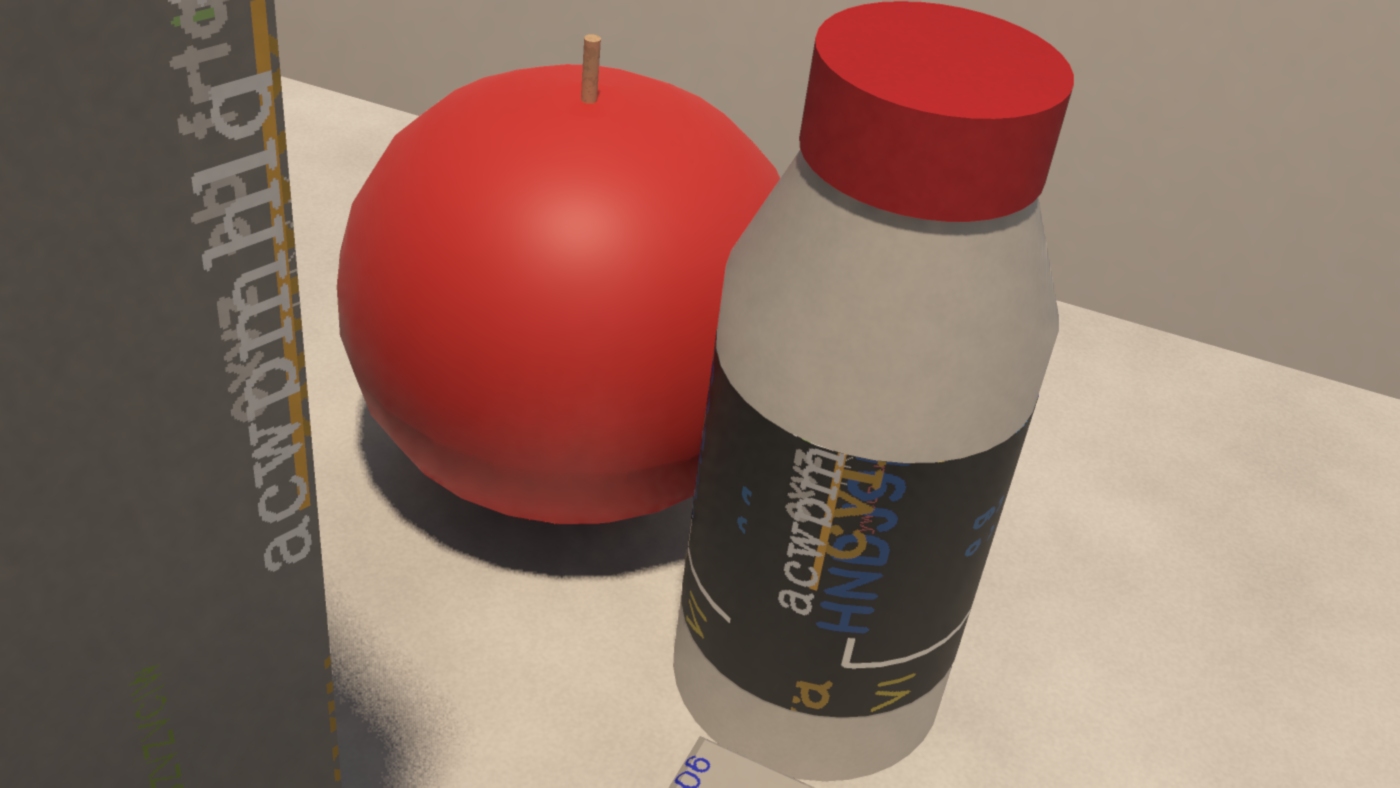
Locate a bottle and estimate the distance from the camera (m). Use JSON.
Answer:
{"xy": [871, 390], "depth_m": 0.170}

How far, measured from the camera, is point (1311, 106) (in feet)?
1.786

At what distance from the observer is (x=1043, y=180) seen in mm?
168

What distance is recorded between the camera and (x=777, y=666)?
0.202 metres

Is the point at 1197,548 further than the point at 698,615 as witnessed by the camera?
Yes

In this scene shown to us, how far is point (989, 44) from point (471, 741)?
0.405 ft

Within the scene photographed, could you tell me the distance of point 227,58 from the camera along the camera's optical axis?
0.094m

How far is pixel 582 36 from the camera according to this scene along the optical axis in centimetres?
64.2

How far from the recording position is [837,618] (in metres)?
0.194

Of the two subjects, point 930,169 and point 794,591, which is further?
point 794,591

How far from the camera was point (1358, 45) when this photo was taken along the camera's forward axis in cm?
52.6

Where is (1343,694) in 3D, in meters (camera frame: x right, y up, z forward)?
(0.107, -0.050, 0.240)

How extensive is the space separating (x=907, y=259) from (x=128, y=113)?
0.313 ft

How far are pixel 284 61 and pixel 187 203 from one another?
65.4 cm

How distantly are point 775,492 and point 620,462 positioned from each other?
0.128 feet

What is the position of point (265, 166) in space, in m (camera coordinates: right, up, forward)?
(-0.030, 0.016, 0.101)

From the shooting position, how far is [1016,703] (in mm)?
231

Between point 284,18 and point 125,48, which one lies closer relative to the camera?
point 125,48
